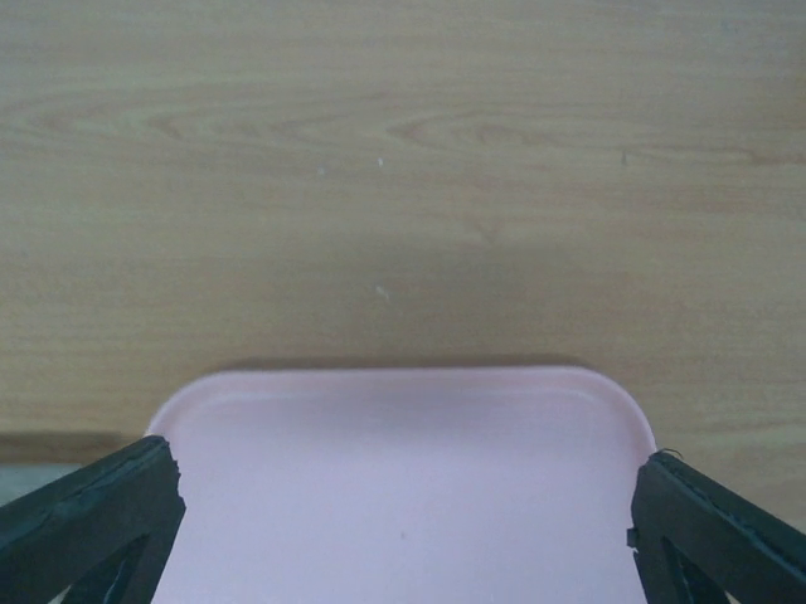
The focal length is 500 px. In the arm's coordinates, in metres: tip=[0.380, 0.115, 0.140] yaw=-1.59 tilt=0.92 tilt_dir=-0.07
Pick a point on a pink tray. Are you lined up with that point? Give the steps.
Pink tray: pixel (368, 485)
Going straight down, the gripper lands at: (389, 516)
Offset right in the picture ≈ -0.010 m
Offset up in the picture ≈ 0.012 m
Picture right, in the arm's axes = (cos(yaw), sin(yaw)) = (cos(-1.59), sin(-1.59)) = (-0.019, -1.000)
Picture up, in the arm's axes = (-sin(yaw), cos(yaw)) = (1.000, -0.019)
Move = offset right × picture right + offset up × picture up = -0.010 × (-0.019, -1.000) + 0.012 × (1.000, -0.019) = (0.012, 0.010) m
Target = tip + move = (0.380, 0.115) + (0.012, 0.010) = (0.392, 0.125) m
Distance to move = √(0.012² + 0.010²) = 0.016 m
Lined up (within 0.02 m)? 0.016 < 0.02, so yes
